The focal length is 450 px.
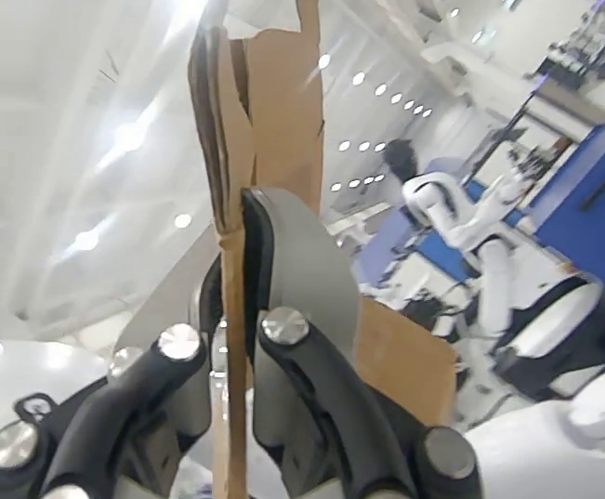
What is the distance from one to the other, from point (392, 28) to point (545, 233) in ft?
24.862

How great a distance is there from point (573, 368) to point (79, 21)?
432.3 cm

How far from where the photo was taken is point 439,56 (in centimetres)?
807.7

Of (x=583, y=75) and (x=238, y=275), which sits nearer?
(x=238, y=275)

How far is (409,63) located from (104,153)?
5981mm

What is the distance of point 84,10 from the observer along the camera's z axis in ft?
11.421

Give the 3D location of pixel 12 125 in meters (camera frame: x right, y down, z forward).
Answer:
(-2.536, -1.117, 3.497)

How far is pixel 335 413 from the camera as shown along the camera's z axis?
7.7 cm

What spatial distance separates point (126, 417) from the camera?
74 millimetres

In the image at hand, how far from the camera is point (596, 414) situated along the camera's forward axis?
18.68 inches

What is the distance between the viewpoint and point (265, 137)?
0.124 metres

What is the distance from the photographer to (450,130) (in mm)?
8216

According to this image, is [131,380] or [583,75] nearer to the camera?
[131,380]

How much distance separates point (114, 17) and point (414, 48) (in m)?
5.944

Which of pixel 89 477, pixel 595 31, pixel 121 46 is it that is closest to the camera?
pixel 89 477

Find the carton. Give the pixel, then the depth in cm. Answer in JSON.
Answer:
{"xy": [234, 140], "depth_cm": 10.7}

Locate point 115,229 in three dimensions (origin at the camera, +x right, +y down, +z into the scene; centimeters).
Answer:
(-231.4, -28.7, 540.3)

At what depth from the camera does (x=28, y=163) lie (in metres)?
3.832
